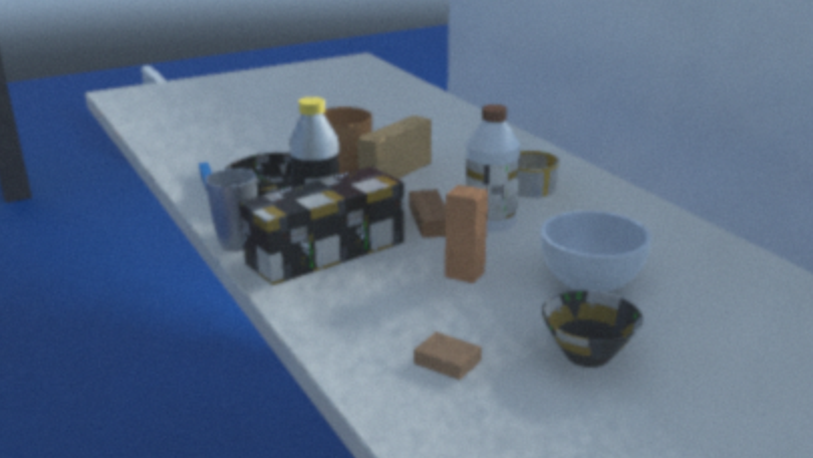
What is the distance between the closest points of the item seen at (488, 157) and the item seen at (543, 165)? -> around 5.8 cm
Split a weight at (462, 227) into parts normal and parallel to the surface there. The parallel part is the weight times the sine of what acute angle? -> around 90°
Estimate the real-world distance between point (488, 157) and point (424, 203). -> around 11.0 cm
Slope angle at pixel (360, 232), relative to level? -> around 90°
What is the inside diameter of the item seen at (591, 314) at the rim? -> around 9.0 cm
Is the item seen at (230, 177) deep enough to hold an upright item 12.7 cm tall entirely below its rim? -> no
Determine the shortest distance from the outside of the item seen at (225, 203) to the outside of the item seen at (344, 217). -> around 2.6 cm
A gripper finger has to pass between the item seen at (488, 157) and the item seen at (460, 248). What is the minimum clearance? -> around 10.1 cm
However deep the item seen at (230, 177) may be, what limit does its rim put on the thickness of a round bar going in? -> around 5.4 cm
